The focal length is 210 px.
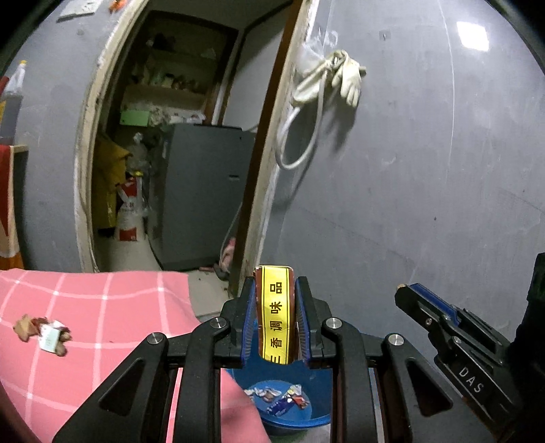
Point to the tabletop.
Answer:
(102,307)

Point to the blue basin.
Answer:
(300, 421)

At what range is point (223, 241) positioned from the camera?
126.1cm

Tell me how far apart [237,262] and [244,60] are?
162.0cm

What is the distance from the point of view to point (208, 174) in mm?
1043

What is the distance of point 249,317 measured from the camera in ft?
0.27

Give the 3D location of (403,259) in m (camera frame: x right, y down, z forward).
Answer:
(0.386, 0.091, 0.536)

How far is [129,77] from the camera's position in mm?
1072

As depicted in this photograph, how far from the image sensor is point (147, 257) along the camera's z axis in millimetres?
1212

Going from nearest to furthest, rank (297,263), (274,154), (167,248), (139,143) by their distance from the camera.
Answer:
(274,154) < (297,263) < (167,248) < (139,143)

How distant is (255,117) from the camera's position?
3.888ft

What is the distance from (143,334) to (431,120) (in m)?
0.82

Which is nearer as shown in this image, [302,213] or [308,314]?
[308,314]

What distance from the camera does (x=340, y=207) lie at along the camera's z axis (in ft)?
2.36

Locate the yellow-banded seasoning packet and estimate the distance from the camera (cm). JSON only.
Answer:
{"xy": [275, 319], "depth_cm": 10.7}

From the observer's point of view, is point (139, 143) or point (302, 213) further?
point (139, 143)

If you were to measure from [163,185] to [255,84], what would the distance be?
0.92 m

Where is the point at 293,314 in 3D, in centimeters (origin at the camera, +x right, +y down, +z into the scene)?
(1.1, 4.6, 10.6)

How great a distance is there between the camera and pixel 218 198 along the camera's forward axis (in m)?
1.14

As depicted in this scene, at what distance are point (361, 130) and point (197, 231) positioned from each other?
957 millimetres
